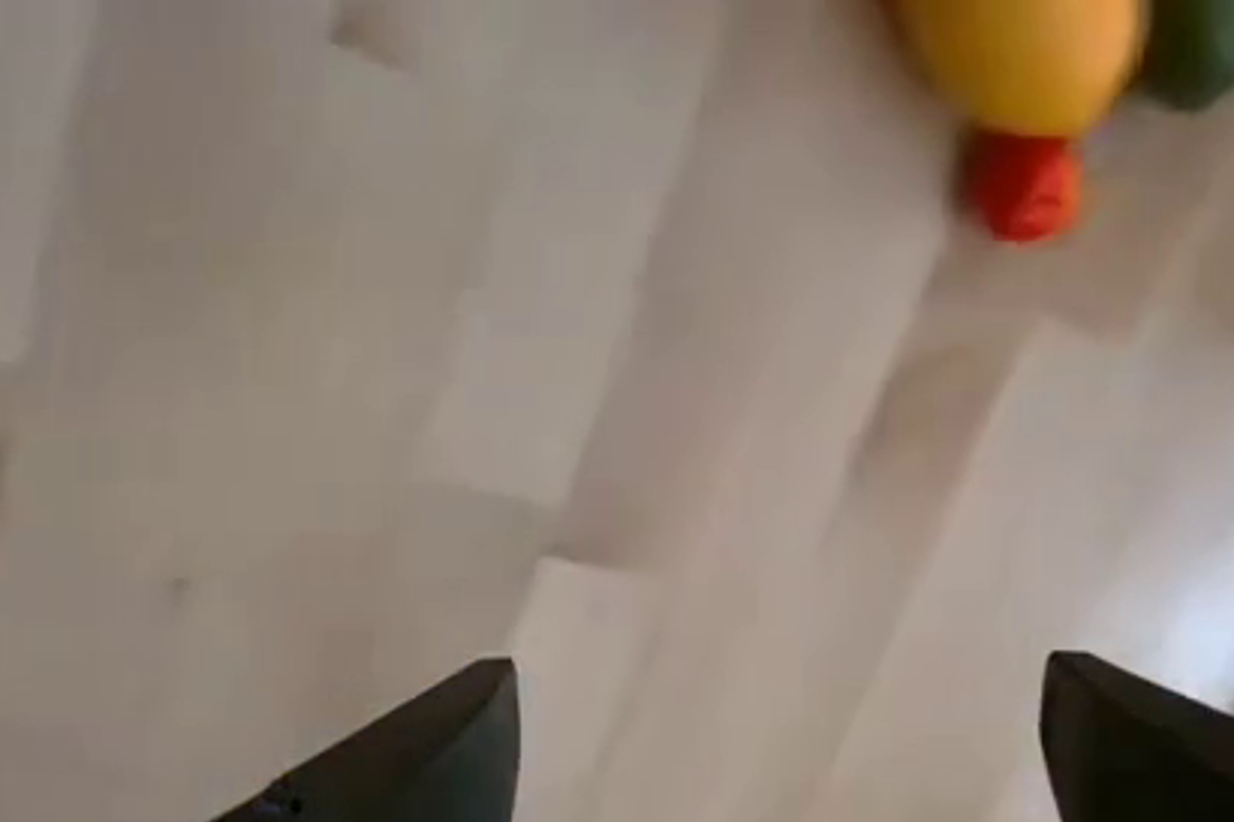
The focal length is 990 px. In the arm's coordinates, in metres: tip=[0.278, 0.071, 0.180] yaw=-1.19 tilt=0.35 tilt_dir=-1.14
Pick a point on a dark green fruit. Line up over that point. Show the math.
Dark green fruit: pixel (1211, 49)
Spot straight below the gripper: (487, 394)
Error right in the picture ≈ 0.204 m
Error up in the picture ≈ 0.094 m
Picture right, in the arm's axes = (cos(yaw), sin(yaw)) = (cos(-1.19), sin(-1.19)) = (0.372, -0.928)
Picture up, in the arm's axes = (-sin(yaw), cos(yaw)) = (0.928, 0.372)
Move = error right × picture right + error up × picture up = 0.204 × (0.372, -0.928) + 0.094 × (0.928, 0.372) = (0.163, -0.154) m
Goal = tip + move = (0.278, 0.071) + (0.163, -0.154) = (0.441, -0.083) m
Distance to move = √(0.163² + (-0.154)²) = 0.224 m
Lined up before the move (within 0.02 m)? 0.224 ≥ 0.02, so no
